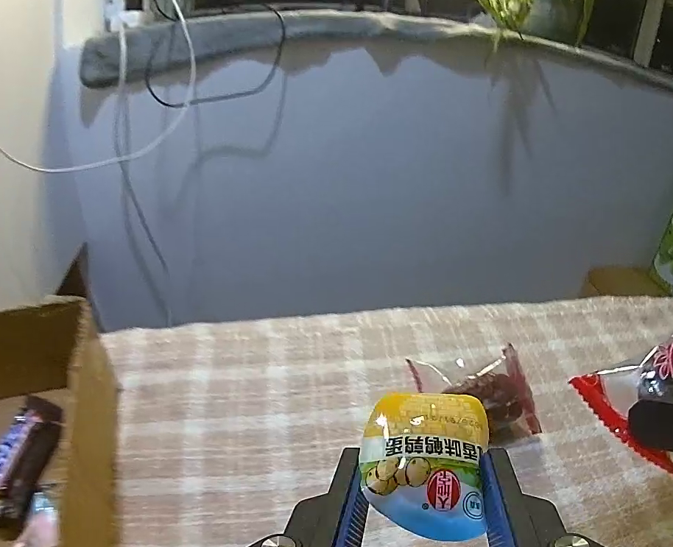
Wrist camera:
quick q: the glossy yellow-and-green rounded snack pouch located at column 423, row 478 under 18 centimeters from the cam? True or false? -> true
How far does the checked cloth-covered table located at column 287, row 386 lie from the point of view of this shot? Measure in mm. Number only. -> 264
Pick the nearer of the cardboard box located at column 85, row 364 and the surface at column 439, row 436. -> surface at column 439, row 436
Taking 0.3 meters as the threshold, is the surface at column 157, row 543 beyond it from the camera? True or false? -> false
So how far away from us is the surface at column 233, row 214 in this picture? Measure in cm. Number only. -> 70.8
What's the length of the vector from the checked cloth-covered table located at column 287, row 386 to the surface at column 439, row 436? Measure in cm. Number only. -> 17.0
